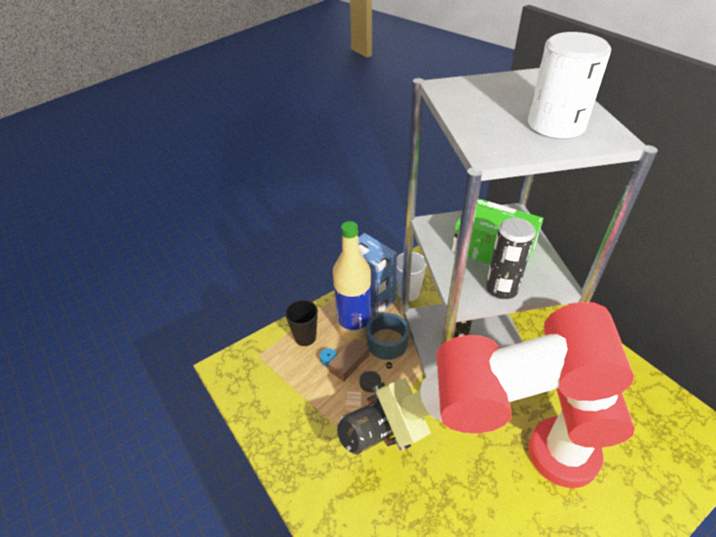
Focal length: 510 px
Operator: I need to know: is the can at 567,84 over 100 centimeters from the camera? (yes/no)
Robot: no
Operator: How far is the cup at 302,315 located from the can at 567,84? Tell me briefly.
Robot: It's about 71.8 centimeters.
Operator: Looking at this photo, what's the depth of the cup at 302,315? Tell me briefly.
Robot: The cup at 302,315 sits about 112.6 centimeters away.
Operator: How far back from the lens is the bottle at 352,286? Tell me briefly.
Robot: I'd say 100.3 centimeters.
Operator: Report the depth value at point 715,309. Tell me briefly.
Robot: About 102.1 centimeters.
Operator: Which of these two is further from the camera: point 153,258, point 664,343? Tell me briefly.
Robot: That would be point 153,258.
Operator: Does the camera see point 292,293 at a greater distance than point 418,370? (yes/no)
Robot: yes
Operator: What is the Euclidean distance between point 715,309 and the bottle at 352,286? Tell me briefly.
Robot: Approximately 73.4 centimeters.
